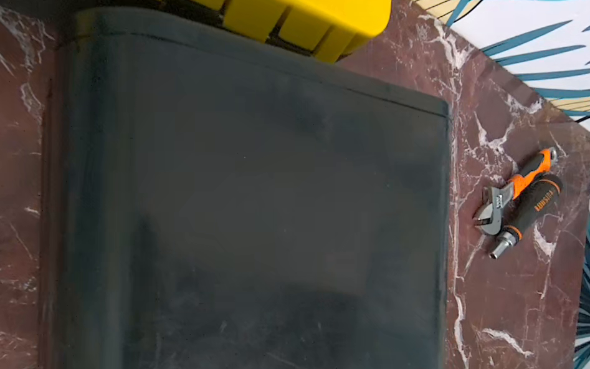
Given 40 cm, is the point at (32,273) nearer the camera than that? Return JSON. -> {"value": true}
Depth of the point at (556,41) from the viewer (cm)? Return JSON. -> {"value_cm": 54.5}
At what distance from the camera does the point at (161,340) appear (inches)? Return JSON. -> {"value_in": 5.4}
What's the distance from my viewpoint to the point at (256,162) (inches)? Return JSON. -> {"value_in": 6.4}
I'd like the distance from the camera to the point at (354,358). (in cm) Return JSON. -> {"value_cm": 17.8}
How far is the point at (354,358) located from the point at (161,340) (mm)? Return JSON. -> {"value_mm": 86}
